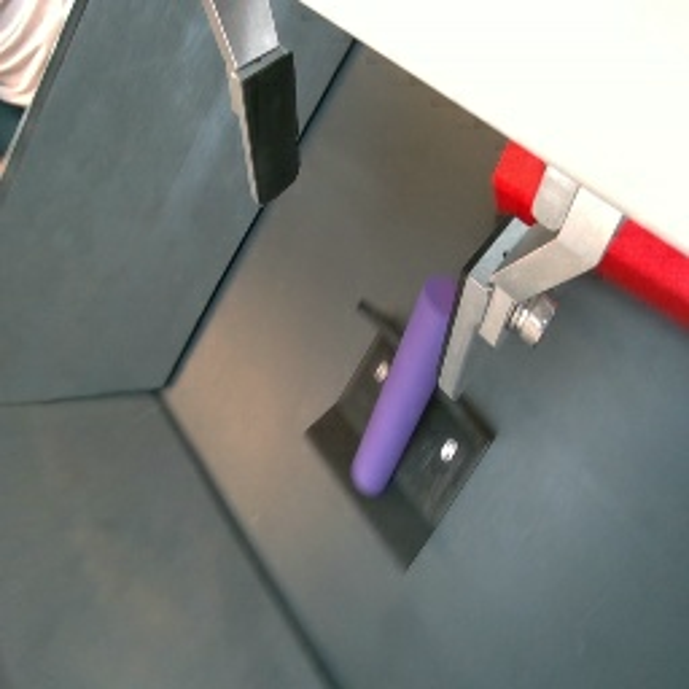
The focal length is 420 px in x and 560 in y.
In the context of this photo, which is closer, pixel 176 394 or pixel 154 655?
pixel 154 655

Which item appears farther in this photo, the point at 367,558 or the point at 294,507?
the point at 294,507

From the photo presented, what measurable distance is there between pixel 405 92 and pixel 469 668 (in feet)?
1.257

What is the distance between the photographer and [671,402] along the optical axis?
297 millimetres

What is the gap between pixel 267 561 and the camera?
0.418m

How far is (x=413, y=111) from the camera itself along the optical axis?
392 millimetres

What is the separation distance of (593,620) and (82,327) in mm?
512

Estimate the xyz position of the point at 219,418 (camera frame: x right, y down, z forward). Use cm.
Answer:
(-12.7, 6.0, 45.4)

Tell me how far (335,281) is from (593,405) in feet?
0.763

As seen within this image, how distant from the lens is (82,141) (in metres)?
0.399

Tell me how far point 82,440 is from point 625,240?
0.515m

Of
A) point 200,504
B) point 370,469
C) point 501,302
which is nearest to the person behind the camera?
point 501,302

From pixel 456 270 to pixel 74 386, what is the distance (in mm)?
418

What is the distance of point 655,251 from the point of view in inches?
10.45

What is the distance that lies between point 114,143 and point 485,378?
38.3 cm

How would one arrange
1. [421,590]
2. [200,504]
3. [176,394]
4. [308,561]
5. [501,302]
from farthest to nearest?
[176,394]
[200,504]
[308,561]
[421,590]
[501,302]

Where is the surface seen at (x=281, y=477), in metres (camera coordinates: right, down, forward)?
(-0.055, 0.100, 0.418)

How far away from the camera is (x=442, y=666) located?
1.130ft

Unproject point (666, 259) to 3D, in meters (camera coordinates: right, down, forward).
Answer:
(0.208, -0.040, 0.263)

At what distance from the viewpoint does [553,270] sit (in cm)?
10.4

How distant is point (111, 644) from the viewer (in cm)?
36.4

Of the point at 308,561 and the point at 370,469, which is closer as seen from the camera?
the point at 370,469

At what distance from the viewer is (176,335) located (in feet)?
1.531
